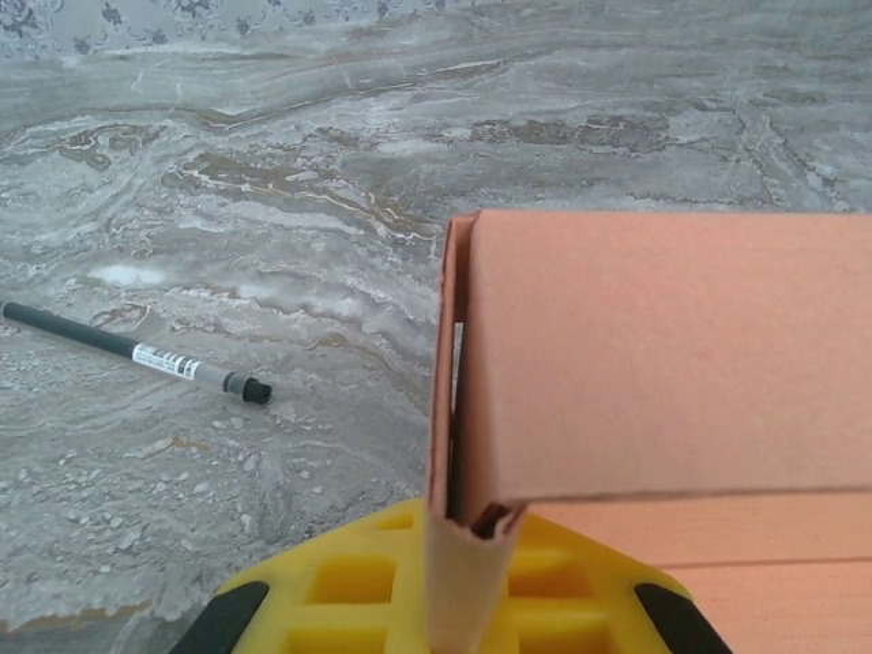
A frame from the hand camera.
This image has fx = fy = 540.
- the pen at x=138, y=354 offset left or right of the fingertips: 4.6 inches to the left
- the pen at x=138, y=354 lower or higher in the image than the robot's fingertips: higher
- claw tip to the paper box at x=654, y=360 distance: 2.2 inches
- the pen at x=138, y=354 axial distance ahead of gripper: 4.1 inches
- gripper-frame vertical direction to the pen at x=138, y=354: down
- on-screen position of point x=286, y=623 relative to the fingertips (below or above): below
